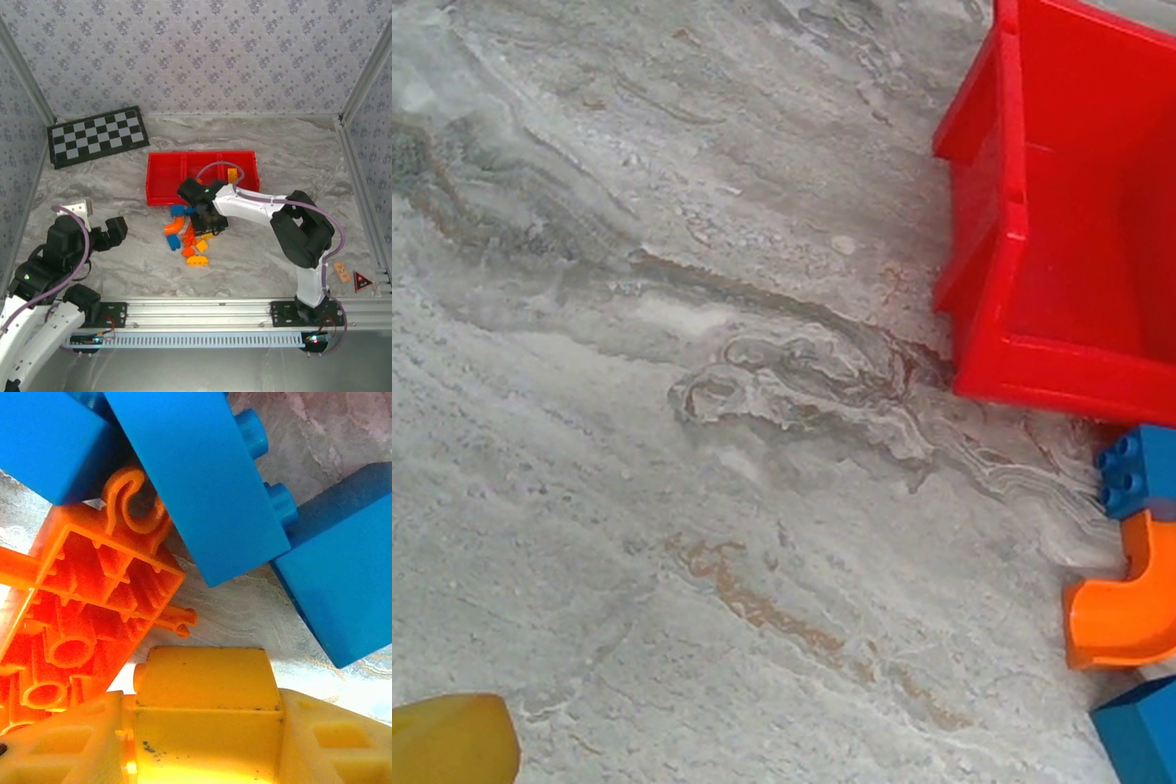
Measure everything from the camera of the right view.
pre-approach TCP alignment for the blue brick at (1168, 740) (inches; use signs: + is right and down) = (3.5, 5.9)
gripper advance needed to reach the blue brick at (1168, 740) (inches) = 5.6
